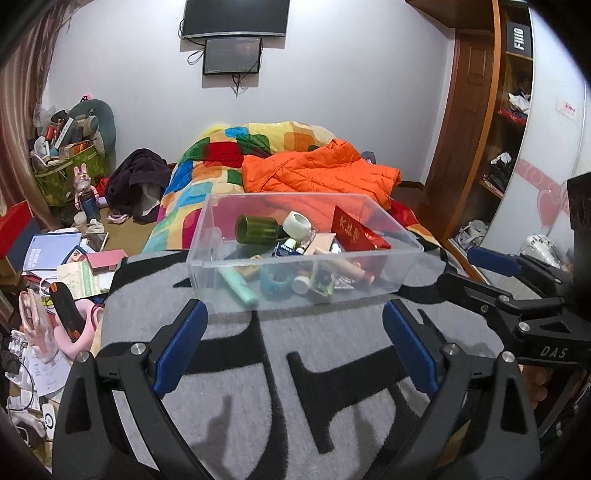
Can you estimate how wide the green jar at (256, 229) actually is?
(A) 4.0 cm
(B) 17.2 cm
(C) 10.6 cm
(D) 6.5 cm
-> (A)
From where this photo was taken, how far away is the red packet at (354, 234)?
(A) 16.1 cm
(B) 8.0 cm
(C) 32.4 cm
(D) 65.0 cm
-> (C)
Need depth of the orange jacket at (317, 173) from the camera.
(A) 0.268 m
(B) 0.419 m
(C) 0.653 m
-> (C)
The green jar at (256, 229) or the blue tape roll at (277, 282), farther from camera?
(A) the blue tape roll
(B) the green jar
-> (B)
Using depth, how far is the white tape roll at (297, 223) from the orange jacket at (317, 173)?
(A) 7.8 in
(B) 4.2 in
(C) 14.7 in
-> (C)
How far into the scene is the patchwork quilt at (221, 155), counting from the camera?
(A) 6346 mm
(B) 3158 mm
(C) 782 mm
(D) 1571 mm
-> (C)
